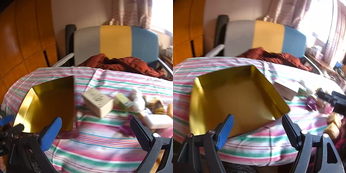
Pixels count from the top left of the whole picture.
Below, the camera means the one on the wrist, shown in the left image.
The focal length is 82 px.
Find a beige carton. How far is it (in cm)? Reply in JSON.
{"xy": [98, 103], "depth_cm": 24.0}
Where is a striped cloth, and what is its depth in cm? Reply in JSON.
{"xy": [102, 146], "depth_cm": 18.6}
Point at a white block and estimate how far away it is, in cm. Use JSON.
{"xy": [159, 121], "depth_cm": 16.4}
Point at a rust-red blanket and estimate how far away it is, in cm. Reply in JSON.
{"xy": [122, 64], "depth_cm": 56.0}
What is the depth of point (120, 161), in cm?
15.0
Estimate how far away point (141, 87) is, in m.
0.362
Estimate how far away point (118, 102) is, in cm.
28.3
